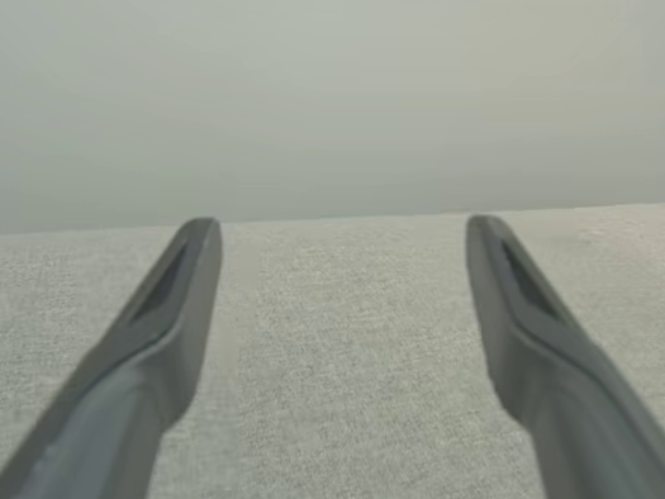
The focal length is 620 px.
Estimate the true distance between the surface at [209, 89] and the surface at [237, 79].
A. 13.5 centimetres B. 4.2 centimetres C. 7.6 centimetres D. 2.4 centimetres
D
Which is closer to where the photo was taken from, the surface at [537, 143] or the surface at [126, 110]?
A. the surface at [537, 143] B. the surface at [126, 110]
B
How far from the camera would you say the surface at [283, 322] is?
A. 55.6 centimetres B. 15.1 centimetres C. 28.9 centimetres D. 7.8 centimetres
C
